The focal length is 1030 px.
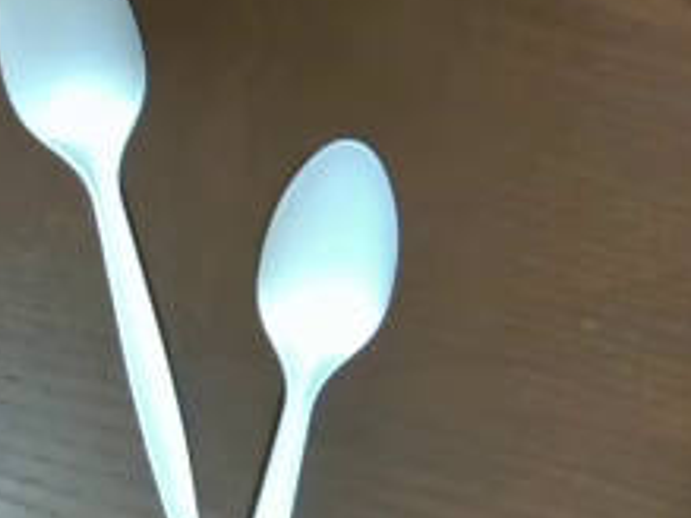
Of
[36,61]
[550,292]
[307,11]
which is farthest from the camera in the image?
[550,292]

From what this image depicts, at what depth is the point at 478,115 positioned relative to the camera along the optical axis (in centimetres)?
29.7

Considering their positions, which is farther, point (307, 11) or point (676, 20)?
point (676, 20)

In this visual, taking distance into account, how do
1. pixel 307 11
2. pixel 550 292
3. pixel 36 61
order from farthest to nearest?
pixel 550 292 → pixel 307 11 → pixel 36 61

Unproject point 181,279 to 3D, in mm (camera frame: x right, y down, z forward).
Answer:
(-45, 5, 280)

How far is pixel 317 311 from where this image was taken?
11.22 inches

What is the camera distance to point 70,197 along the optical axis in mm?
271

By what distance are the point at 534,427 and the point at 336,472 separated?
58mm

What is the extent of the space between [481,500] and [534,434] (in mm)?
24

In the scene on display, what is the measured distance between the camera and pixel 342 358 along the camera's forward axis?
28.9cm

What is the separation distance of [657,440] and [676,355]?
0.082ft

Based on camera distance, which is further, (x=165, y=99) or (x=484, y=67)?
(x=484, y=67)

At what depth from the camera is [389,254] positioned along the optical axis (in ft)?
0.956

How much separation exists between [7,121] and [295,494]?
13.1 cm

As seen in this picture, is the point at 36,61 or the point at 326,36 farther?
the point at 326,36

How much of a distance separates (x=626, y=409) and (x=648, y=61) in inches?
3.76

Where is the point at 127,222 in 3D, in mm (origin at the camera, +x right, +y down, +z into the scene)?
(-58, -10, 274)

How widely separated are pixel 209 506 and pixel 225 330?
0.167ft

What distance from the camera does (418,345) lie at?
0.975 feet

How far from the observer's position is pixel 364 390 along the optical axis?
29.4 cm

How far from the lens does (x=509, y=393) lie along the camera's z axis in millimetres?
304

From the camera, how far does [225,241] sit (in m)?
0.282

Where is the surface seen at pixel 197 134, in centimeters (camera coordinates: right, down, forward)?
(-4.0, -3.3, 27.8)
